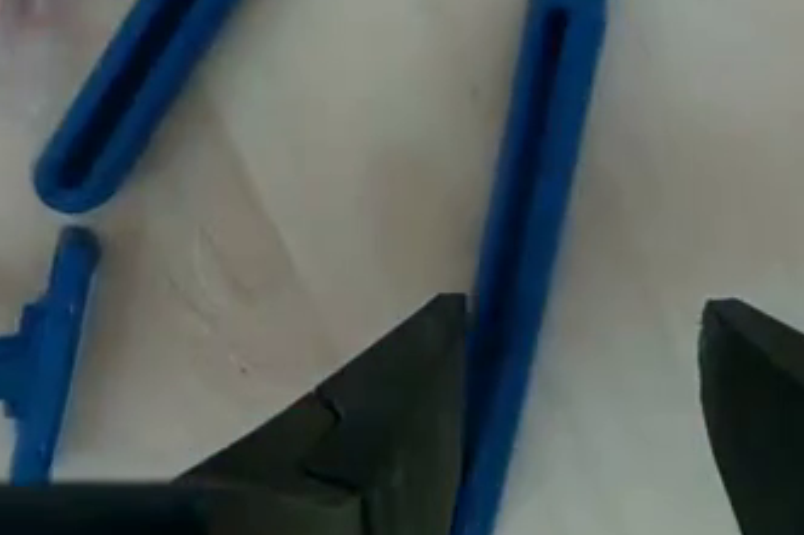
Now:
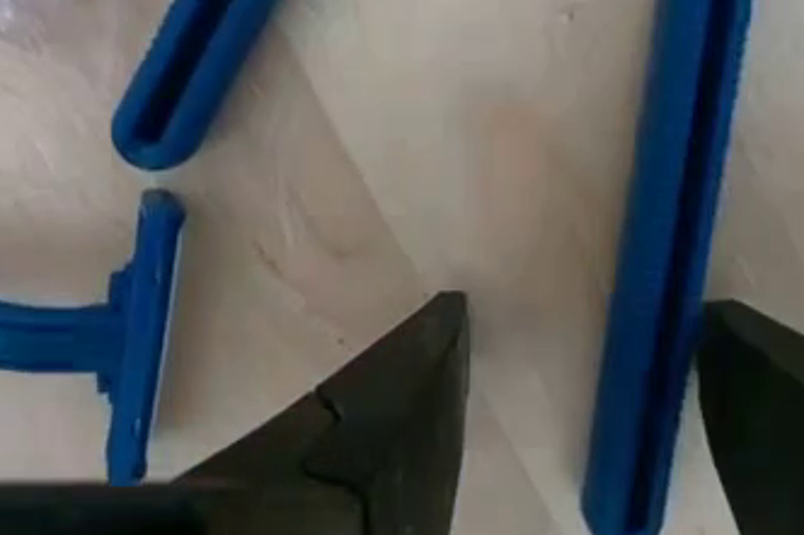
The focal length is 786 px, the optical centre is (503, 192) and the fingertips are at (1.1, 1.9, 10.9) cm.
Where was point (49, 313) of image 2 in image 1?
out of view
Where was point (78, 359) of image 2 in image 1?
out of view
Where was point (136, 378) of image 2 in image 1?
[45, 405]
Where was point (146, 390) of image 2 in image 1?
[53, 417]
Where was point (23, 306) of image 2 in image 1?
out of view
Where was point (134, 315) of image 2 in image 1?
[46, 346]
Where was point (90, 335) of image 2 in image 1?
out of view
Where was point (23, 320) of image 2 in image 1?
out of view
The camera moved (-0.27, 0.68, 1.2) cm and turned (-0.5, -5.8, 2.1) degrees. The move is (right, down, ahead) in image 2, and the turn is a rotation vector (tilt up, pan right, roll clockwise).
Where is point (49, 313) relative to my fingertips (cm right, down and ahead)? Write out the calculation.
Same point in image 1: out of view, so can't triangulate
Depth by eye ≈ 10.7 cm
Right of the camera = (x - centre x) · depth / focal length = (49 - 503) · 10.7 / 786 = -6.2 cm
Down from the camera = (y - centre y) · depth / focal length = (313 - 192) · 10.7 / 786 = 1.6 cm
From the fingertips = (right, down, depth) - fingertips = (-6.2, 1.6, 10.7) - (1.1, 1.9, 10.9) = (-7.3, -0.3, -0.2) cm
Is that point where the fingertips would close? no
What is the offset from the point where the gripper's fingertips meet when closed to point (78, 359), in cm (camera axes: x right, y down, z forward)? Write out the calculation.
Same point in image 1: out of view, so can't triangulate
Depth by eye ≈ 10.7 cm
Right of the camera = (x - centre x) · depth / focal length = (78 - 503) · 10.7 / 786 = -5.8 cm
Down from the camera = (y - centre y) · depth / focal length = (359 - 192) · 10.7 / 786 = 2.3 cm
From the fingertips = (right, down, depth) - fingertips = (-5.8, 2.3, 10.7) - (1.1, 1.9, 10.9) = (-6.9, 0.4, -0.2) cm
Is that point where the fingertips would close? no
